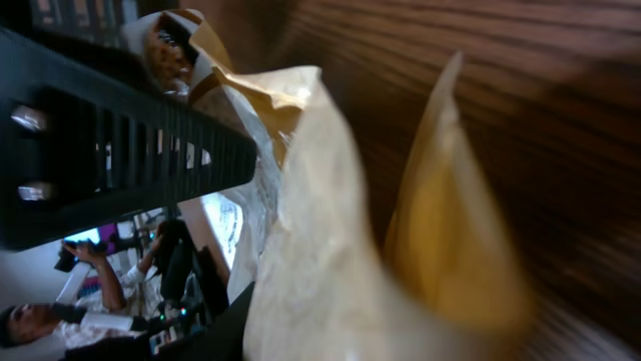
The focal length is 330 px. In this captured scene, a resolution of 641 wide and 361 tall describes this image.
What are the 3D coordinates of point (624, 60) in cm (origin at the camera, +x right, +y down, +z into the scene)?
(6.5, -2.5, 6.8)

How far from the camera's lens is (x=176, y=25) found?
18.3 cm

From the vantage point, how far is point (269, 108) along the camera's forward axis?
0.136 metres

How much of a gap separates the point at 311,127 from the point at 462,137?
53mm

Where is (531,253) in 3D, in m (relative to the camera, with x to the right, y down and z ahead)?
(0.059, 0.021, 0.089)

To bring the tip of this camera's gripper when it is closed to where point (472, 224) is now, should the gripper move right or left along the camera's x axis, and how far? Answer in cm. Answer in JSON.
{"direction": "right", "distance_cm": 4.7}

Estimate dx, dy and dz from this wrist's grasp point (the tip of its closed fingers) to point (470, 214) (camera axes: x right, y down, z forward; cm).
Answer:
(4.7, -2.4, 0.5)

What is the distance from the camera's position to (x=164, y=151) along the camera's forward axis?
4.03 inches

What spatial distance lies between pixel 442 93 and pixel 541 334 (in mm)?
76

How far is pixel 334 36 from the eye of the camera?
0.148 meters

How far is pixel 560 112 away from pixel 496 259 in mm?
43

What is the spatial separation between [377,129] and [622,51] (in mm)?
77

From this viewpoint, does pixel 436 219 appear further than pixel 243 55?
No

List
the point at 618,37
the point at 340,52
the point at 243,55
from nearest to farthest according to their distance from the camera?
the point at 618,37 → the point at 340,52 → the point at 243,55

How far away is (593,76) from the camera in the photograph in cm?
7.3

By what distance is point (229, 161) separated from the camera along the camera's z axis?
110 mm

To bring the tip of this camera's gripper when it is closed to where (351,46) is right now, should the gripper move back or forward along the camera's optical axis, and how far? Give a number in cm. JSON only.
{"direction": "forward", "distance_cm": 4.5}

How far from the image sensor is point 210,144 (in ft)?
0.348

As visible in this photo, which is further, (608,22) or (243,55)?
(243,55)

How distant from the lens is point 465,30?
9.6 cm

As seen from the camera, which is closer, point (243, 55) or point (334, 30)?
point (334, 30)

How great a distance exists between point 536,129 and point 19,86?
0.448 feet

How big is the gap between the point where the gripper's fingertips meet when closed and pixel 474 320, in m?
0.048

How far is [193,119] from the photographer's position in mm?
102

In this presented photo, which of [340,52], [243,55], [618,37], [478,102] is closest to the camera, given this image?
[618,37]

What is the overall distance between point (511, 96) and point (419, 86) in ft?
0.105

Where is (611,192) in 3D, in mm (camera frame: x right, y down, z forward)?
(67, 3, 73)
